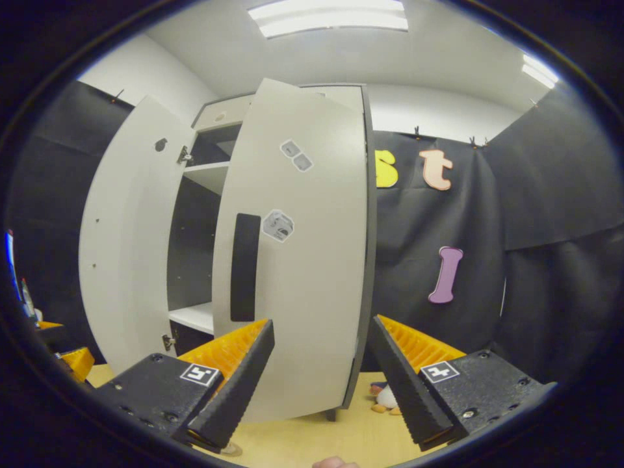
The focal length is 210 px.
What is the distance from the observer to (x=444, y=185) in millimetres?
867

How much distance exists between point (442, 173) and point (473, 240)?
41.7 cm

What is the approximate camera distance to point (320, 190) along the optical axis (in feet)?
1.133

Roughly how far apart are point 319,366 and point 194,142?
707 mm

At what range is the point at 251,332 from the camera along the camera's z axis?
12.2 cm

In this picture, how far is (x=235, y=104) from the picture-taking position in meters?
0.472

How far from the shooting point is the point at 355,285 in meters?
0.356

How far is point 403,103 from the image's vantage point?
1038 millimetres

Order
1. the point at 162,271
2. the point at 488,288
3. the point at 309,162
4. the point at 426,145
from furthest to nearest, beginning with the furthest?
1. the point at 426,145
2. the point at 488,288
3. the point at 162,271
4. the point at 309,162

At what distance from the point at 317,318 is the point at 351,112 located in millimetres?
493

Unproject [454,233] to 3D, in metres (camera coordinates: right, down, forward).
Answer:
(0.666, -0.010, 0.810)

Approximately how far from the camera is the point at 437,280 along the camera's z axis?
0.798m

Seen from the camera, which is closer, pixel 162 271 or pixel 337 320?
pixel 337 320

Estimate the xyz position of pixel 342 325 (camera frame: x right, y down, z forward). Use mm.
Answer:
(56, 189, 344)

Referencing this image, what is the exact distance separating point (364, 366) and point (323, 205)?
932 millimetres

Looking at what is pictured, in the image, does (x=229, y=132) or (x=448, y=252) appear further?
(x=448, y=252)

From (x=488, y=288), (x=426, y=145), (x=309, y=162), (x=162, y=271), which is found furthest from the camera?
(x=426, y=145)

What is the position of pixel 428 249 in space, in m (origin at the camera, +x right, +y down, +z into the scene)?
(0.521, 0.079, 0.831)

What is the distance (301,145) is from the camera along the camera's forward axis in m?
0.332

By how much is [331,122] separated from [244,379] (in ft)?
1.467

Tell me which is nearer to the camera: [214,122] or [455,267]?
[214,122]

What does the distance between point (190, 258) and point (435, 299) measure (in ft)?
3.271

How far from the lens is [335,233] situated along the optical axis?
0.352 meters
